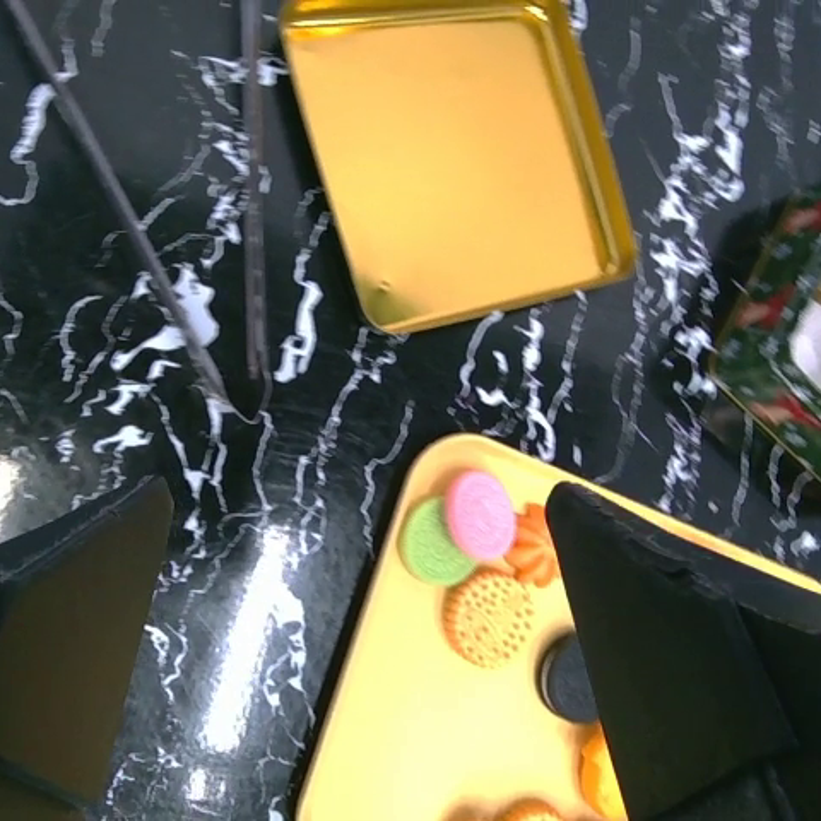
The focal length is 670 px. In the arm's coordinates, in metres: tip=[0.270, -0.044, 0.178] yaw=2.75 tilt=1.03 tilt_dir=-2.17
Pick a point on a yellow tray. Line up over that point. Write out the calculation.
Yellow tray: at (431, 734)
Spot straight below the gripper: (240, 502)
Offset right in the picture ≈ 0.097 m
Offset up in the picture ≈ -0.112 m
Picture right, in the arm's axes = (cos(yaw), sin(yaw)) = (cos(2.75), sin(2.75)) = (-0.924, 0.382)
Picture up, in the arm's axes = (-sin(yaw), cos(yaw)) = (-0.382, -0.924)
Move = offset right × picture right + offset up × picture up = 0.097 × (-0.924, 0.382) + (-0.112) × (-0.382, -0.924) = (-0.047, 0.141) m
New position = tip + move = (0.270, -0.044) + (-0.047, 0.141) = (0.223, 0.097) m
Distance to move = √((-0.047)² + 0.141²) = 0.149 m
Lined up to begin with (within 0.02 m)? 0.149 ≥ 0.02, so no
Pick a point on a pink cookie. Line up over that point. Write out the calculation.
Pink cookie: at (481, 522)
Spot straight below the gripper: (240, 502)
Offset right in the picture ≈ 0.116 m
Offset up in the picture ≈ -0.008 m
Picture right, in the arm's axes = (cos(yaw), sin(yaw)) = (cos(2.75), sin(2.75)) = (-0.924, 0.382)
Picture up, in the arm's axes = (-sin(yaw), cos(yaw)) = (-0.382, -0.924)
Move = offset right × picture right + offset up × picture up = 0.116 × (-0.924, 0.382) + (-0.008) × (-0.382, -0.924) = (-0.104, 0.052) m
New position = tip + move = (0.270, -0.044) + (-0.104, 0.052) = (0.166, 0.008) m
Distance to move = √((-0.104)² + 0.052²) = 0.116 m
Lined up to begin with (within 0.02 m)? 0.116 ≥ 0.02, so no
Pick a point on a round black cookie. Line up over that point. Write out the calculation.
Round black cookie: at (561, 674)
Spot straight below the gripper: (240, 502)
Offset right in the picture ≈ 0.165 m
Offset up in the picture ≈ -0.085 m
Picture right, in the arm's axes = (cos(yaw), sin(yaw)) = (cos(2.75), sin(2.75)) = (-0.924, 0.382)
Picture up, in the arm's axes = (-sin(yaw), cos(yaw)) = (-0.382, -0.924)
Move = offset right × picture right + offset up × picture up = 0.165 × (-0.924, 0.382) + (-0.085) × (-0.382, -0.924) = (-0.120, 0.142) m
New position = tip + move = (0.270, -0.044) + (-0.120, 0.142) = (0.150, 0.098) m
Distance to move = √((-0.120)² + 0.142²) = 0.186 m
Lined up to begin with (within 0.02 m)? 0.186 ≥ 0.02, so no
